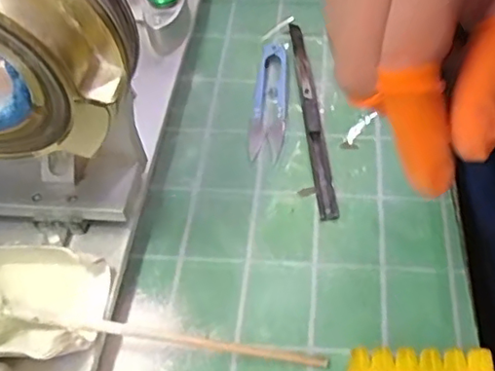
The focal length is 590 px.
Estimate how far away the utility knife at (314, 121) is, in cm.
40.9
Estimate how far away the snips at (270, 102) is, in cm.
41.6
